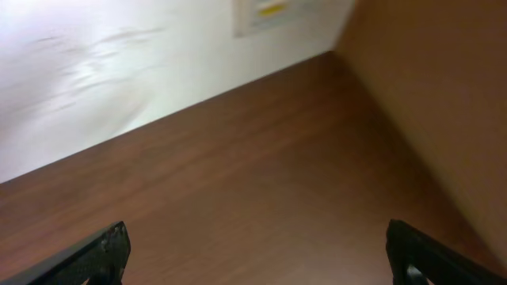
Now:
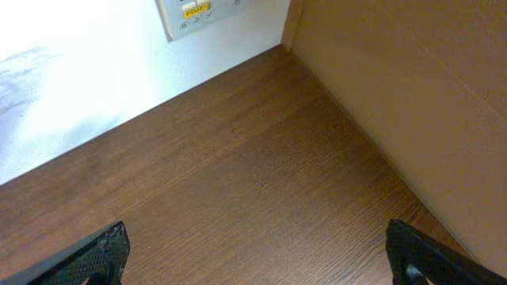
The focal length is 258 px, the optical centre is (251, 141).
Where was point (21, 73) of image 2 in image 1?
[104, 55]
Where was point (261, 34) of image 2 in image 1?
[317, 39]
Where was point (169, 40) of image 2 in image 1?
[234, 36]
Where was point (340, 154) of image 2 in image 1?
[385, 167]
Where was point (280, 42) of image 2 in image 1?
[330, 48]
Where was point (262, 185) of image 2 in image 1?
[305, 188]
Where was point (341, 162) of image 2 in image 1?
[386, 175]
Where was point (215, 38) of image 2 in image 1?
[275, 39]
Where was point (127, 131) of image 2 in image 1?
[177, 121]
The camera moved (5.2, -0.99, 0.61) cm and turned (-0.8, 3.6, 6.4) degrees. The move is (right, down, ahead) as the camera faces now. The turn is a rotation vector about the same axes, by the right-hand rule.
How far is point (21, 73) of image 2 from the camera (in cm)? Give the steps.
In image 1: (104, 55)
Lens distortion: small
Without the rotation = (104, 55) rotated by (0.8, -3.6, -6.4) degrees = (72, 66)
Disparity in x = 72 - 21 = 51 px
Pixels from centre = 72 - 251 = -179 px
Depth = (focal length * move right - pixels from centre * move ahead) / disparity = (258 * 5.2 - (-179) * 0.61) / 51 = (1341.6 - (-109.19)) / 51 = 1450.79 / 51 = 28.4 cm
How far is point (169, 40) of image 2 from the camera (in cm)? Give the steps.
In image 1: (234, 36)
Lens distortion: small
Without the rotation = (234, 36) rotated by (0.8, -3.6, -6.4) degrees = (206, 34)
Disparity in x = 206 - 169 = 37 px
Pixels from centre = 206 - 251 = -45 px
Depth = (focal length * move right - pixels from centre * move ahead) / disparity = (258 * 5.2 - (-45) * 0.61) / 37 = (1341.6 - (-27.45)) / 37 = 1369.05 / 37 = 37.0 cm
